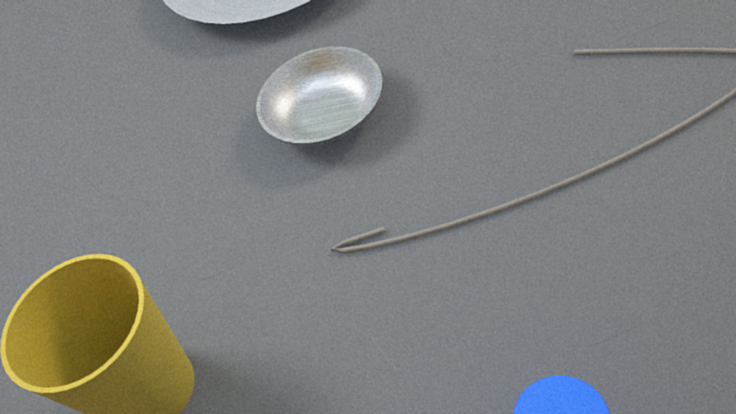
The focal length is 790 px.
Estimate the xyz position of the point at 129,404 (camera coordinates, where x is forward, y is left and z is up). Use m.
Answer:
(0.465, 0.141, -0.116)

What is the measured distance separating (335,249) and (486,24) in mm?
242

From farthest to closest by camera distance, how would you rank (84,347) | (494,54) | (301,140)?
(494,54), (301,140), (84,347)

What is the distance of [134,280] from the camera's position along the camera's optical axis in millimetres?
470

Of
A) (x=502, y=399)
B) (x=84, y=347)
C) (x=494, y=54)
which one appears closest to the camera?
(x=502, y=399)

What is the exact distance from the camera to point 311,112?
0.640 m

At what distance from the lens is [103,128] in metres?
0.699

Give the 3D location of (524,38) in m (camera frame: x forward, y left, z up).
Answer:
(0.636, -0.126, 0.136)

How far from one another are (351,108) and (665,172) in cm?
24.4

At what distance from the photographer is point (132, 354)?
1.440 ft

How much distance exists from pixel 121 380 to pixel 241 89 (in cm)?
31.5

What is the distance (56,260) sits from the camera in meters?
0.619

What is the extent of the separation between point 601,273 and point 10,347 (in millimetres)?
358

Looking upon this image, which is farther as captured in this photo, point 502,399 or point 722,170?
point 722,170

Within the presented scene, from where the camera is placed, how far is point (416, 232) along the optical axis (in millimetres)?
545

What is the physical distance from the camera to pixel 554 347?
1.561 feet

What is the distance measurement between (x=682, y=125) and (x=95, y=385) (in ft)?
1.351

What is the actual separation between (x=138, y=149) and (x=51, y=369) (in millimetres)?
240

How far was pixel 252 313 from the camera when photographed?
0.544m

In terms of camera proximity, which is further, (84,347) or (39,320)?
(84,347)

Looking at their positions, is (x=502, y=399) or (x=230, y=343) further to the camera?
(x=230, y=343)

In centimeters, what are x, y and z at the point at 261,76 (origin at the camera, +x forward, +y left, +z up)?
(68.8, 9.3, 11.4)

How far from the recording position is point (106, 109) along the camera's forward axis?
2.342 ft
